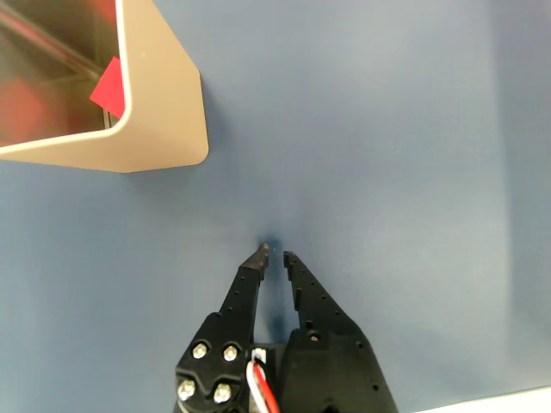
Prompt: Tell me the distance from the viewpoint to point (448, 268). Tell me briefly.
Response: Point (448, 268) sits 151mm from the camera.

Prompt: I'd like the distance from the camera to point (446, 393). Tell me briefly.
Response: The camera sees point (446, 393) at a depth of 153mm.

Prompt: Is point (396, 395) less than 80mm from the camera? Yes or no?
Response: no

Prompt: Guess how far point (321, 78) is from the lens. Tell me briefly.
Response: Point (321, 78) sits 154mm from the camera.

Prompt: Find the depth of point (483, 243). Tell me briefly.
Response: From where the picture was taken, point (483, 243) is about 150mm away.

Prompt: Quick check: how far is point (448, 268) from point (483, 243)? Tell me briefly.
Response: The distance of point (448, 268) from point (483, 243) is about 30mm.

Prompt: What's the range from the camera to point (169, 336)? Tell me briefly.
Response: From the lens, point (169, 336) is about 163mm away.

